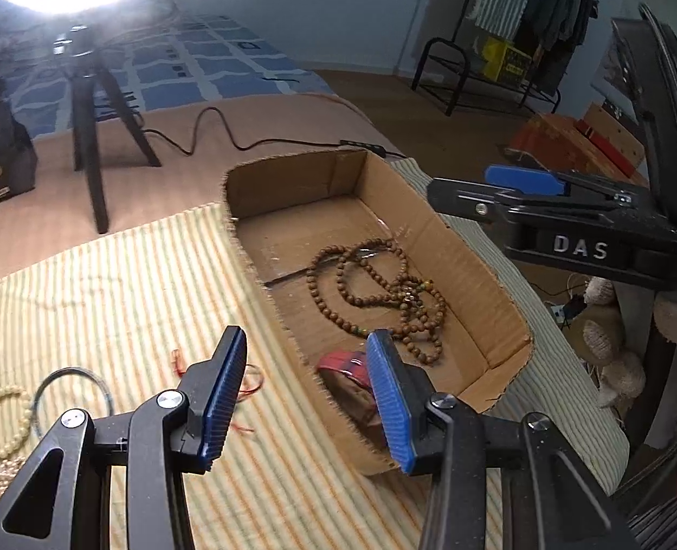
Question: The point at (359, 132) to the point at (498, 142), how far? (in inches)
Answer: 57.9 inches

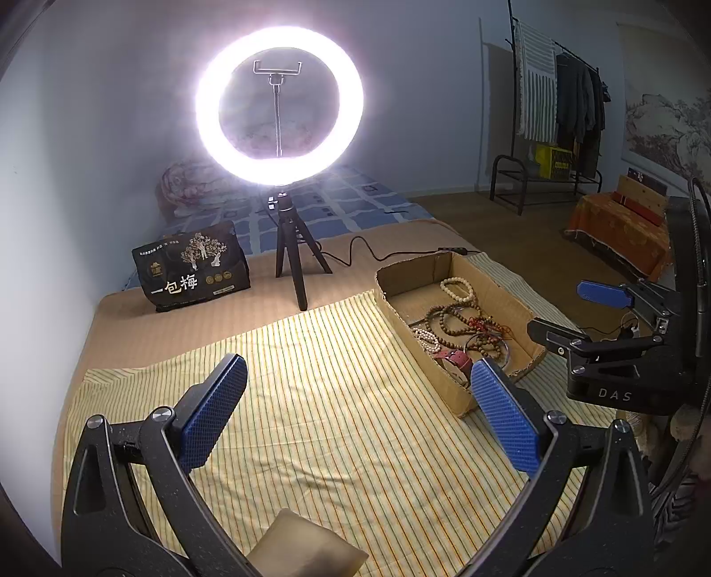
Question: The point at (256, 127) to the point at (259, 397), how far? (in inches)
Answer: 15.5 inches

